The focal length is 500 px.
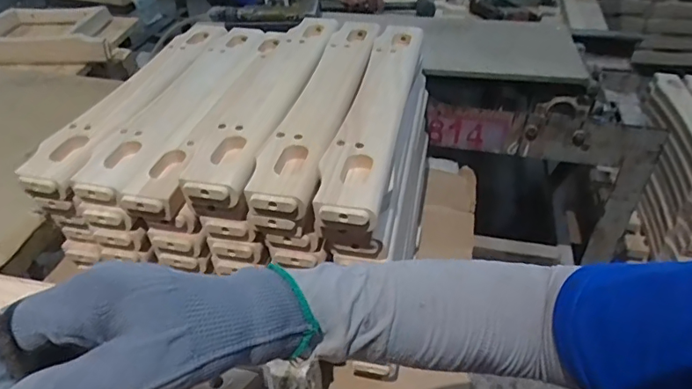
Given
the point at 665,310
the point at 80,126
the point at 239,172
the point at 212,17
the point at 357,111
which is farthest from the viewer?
the point at 212,17

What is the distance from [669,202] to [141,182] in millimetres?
1229

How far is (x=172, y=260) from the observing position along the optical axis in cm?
61.5

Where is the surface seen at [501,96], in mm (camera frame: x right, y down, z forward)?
(363, -228, 1169)

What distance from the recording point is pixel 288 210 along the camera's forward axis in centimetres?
50.8

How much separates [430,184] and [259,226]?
1.924 feet

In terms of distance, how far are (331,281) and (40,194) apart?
497 millimetres

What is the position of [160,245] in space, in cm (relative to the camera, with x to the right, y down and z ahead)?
(-22.3, 6.1, 60.1)

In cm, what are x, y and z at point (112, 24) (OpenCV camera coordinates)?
(-80.1, -58.5, 172.3)

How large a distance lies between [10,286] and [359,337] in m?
0.322

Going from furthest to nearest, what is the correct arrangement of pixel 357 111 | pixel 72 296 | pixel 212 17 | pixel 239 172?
pixel 212 17, pixel 357 111, pixel 239 172, pixel 72 296

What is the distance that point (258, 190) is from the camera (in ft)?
1.689

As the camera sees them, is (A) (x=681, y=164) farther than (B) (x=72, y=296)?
Yes

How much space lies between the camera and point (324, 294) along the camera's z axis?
0.829ft

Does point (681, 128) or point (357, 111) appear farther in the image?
point (681, 128)

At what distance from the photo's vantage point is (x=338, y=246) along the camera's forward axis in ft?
1.807

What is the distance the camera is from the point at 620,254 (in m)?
1.345

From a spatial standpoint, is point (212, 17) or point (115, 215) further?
point (212, 17)

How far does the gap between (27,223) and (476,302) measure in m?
0.799

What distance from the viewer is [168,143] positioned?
2.118ft

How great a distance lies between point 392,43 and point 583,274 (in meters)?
0.603

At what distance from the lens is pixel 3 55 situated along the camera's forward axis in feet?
4.882

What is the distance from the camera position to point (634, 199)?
1159 mm
